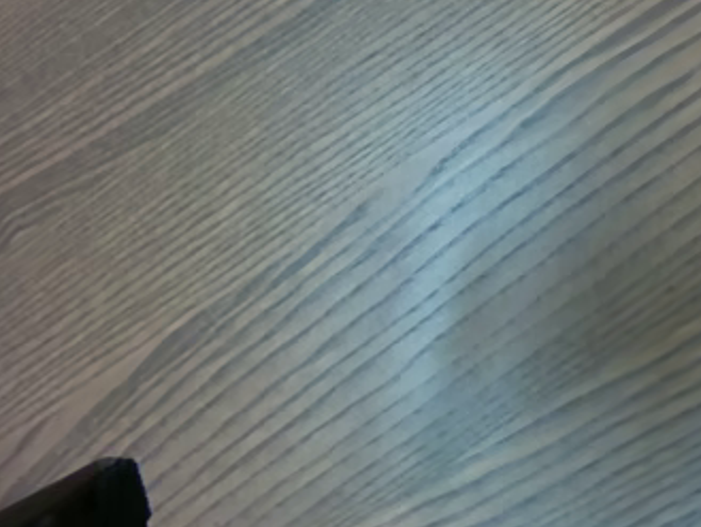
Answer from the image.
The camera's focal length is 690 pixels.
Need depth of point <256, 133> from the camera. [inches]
12.8 inches
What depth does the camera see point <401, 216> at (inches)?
12.2 inches
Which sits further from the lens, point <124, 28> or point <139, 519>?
point <124, 28>
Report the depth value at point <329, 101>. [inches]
12.4 inches
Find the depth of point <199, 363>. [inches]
13.4 inches
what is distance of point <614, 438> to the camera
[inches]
11.4 inches
